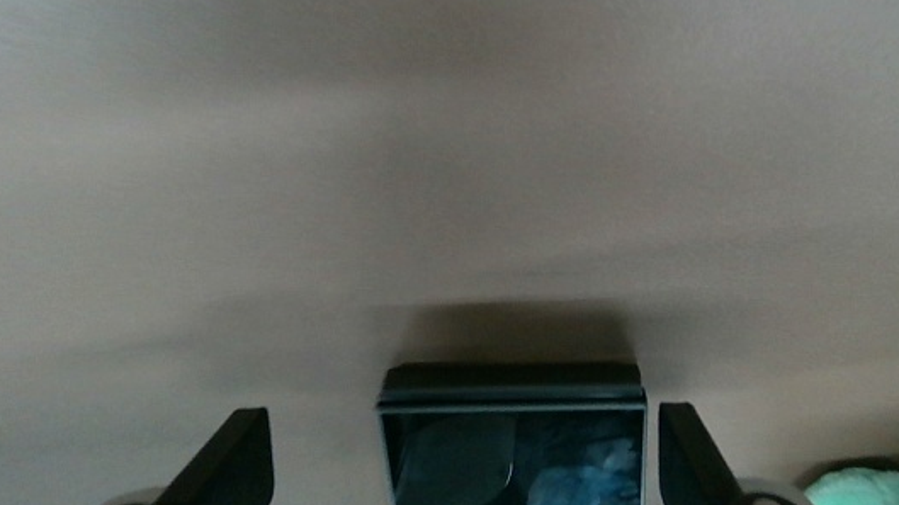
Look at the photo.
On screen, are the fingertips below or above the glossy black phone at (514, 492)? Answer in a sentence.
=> In the photo, the fingertips are above the glossy black phone at (514, 492).
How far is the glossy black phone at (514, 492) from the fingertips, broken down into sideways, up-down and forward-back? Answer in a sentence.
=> The fingertips need to go 1.2 centimeters to the right, 2.8 centimeters down and 1.2 centimeters forward.
